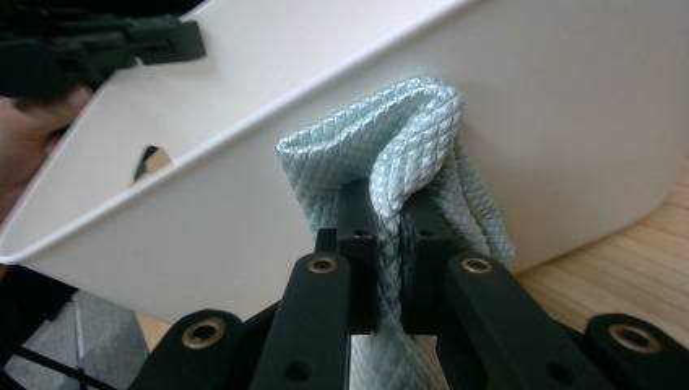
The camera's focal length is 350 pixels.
<question>Find the depth of the surface at (255,273). (in cm)</question>
<answer>Roughly 15 centimeters from the viewpoint.</answer>
<question>Looking at this photo, is the surface at (496,241) farther from the camera than the surface at (31,99)? Reply YES or NO.</question>
<answer>NO</answer>
<question>How much larger is the depth of the surface at (281,280) than that of the surface at (390,316), in cm?</question>
<answer>7 centimeters more distance.</answer>
<question>Looking at this photo, what's the depth of the surface at (82,353), in cm?</question>
<answer>Its depth is about 135 centimeters.</answer>
<question>Give me the direct distance from the surface at (82,353) to the surface at (255,273). (in cm)</question>
<answer>About 165 centimeters.</answer>
<question>Estimate the true distance between the surface at (496,241) and the surface at (390,316). (in cm)</question>
<answer>Roughly 6 centimeters in a straight line.</answer>
<question>What's the depth to the surface at (142,325), in cm?</question>
<answer>30 centimeters, roughly.</answer>
